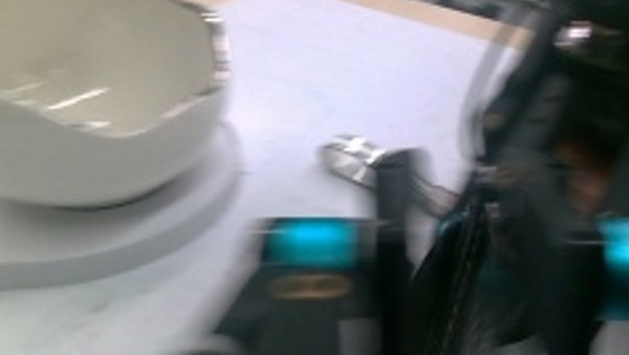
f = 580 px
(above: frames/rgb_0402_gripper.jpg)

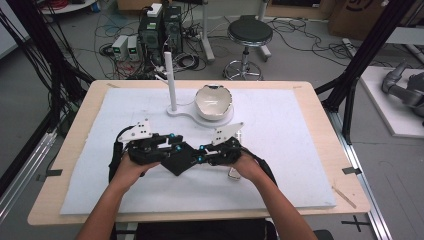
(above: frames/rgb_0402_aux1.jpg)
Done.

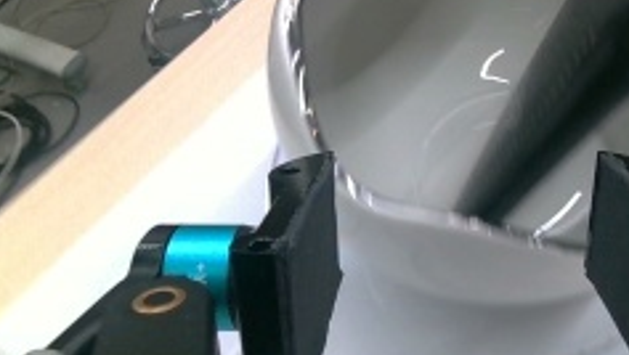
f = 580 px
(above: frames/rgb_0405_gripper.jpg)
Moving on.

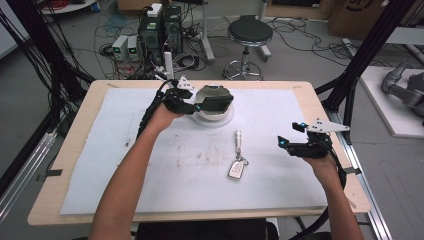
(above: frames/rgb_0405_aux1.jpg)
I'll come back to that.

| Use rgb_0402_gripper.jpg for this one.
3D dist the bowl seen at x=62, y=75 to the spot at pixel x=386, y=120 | 0.201 meters. |
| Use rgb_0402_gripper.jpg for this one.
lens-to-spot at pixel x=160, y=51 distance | 0.339 meters. |
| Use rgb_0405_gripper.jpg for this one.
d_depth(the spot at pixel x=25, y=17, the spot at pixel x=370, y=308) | 1.435 meters. |
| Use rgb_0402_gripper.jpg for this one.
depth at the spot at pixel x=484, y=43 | 0.542 meters. |
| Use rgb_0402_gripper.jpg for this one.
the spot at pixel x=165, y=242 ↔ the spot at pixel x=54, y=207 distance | 0.057 meters. |
